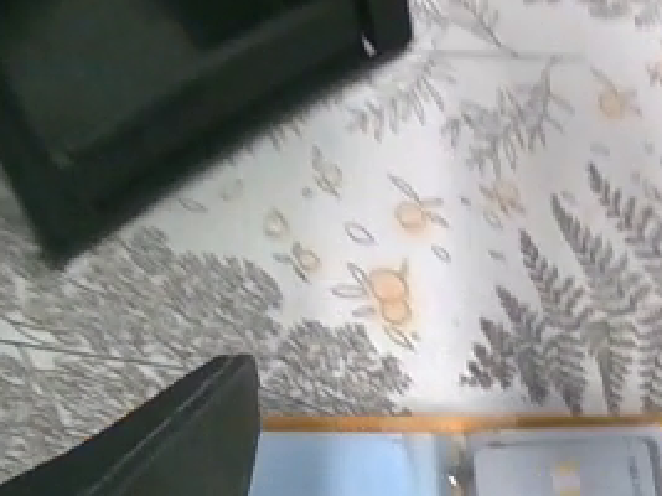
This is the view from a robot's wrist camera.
Distance from camera to point (462, 100) minus distance to point (3, 159): what is it? Answer: Point (462, 100) is 99 mm farther back.
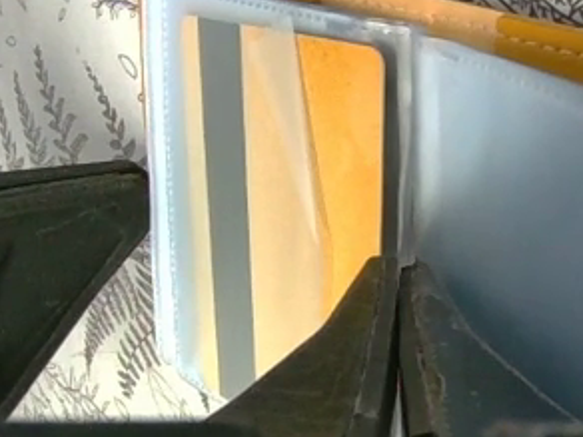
Distance from camera to point (44, 220) minus distance to point (360, 286): what is it? Answer: Point (44, 220) is 77 mm farther back.
